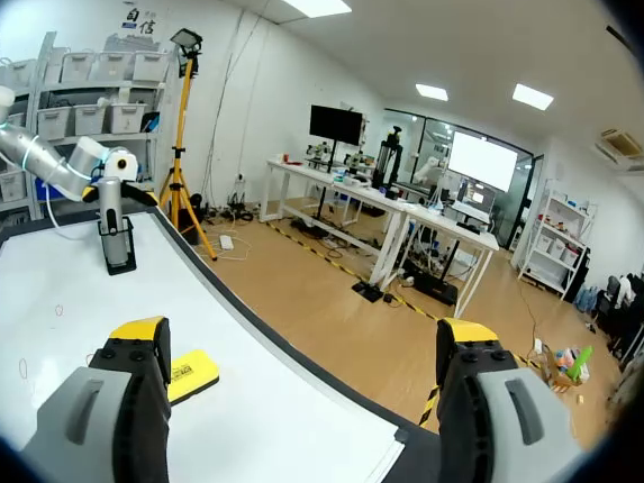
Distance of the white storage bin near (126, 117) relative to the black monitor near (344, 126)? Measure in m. 2.069 m
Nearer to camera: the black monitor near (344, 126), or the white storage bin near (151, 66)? The white storage bin
